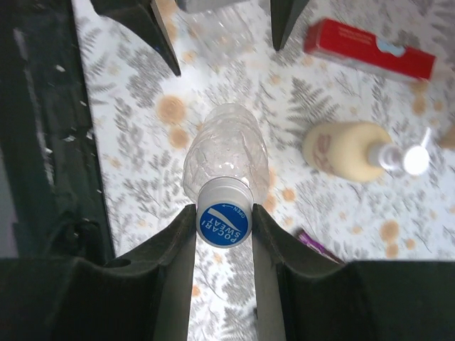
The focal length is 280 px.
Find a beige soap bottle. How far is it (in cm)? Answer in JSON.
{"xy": [351, 150], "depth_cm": 33.2}
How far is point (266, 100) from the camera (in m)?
0.42
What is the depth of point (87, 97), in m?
0.39
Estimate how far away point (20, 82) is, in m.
0.37
